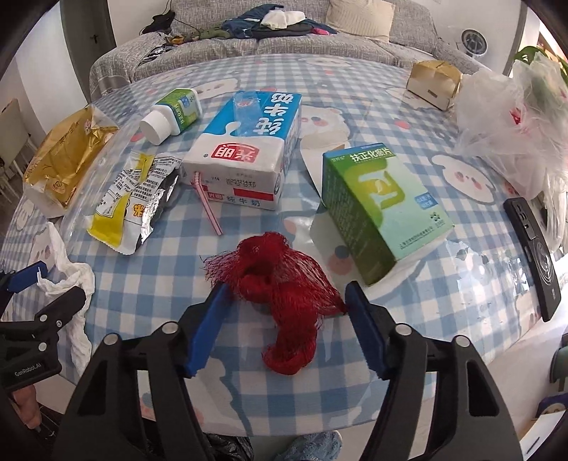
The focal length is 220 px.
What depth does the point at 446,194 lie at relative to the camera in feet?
0.565

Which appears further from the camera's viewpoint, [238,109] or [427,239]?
[238,109]

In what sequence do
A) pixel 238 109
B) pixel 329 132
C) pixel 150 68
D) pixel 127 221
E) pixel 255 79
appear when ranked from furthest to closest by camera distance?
pixel 150 68 > pixel 255 79 > pixel 329 132 > pixel 238 109 > pixel 127 221

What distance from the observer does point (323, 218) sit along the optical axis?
154mm

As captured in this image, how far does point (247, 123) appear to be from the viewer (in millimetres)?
146

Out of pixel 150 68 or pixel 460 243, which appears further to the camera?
pixel 150 68

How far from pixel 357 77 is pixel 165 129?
330 mm

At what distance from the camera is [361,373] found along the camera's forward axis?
0.334 feet

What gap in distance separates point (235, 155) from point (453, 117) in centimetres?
39.3

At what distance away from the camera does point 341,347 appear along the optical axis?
110 mm

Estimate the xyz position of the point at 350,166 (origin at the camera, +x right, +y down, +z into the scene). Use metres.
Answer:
(0.034, -0.036, 0.115)

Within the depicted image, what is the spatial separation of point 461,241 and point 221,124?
0.220 metres

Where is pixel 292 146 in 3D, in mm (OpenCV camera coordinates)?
(3, -71, 176)

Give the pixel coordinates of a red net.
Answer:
[280,283]

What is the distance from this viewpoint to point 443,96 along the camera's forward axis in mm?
257

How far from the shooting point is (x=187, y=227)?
148 millimetres

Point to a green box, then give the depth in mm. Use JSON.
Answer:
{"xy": [376, 202], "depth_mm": 103}

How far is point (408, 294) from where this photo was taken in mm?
126

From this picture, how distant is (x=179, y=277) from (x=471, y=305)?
0.215 m
